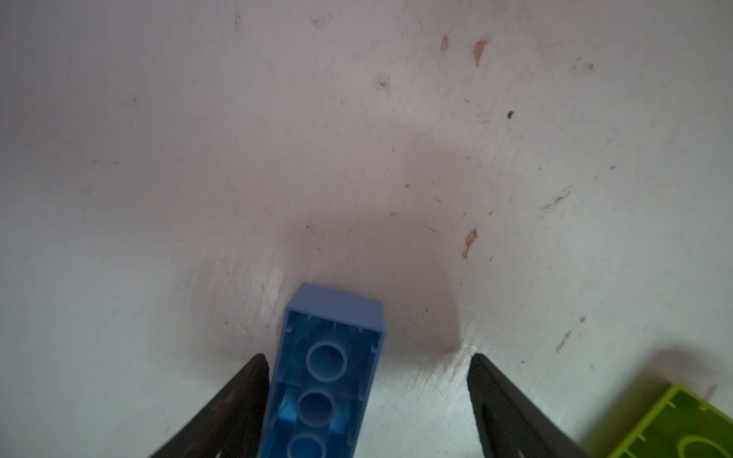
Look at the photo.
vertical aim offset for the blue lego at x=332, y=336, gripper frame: Up: 0.023 m.
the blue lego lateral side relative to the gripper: Left.
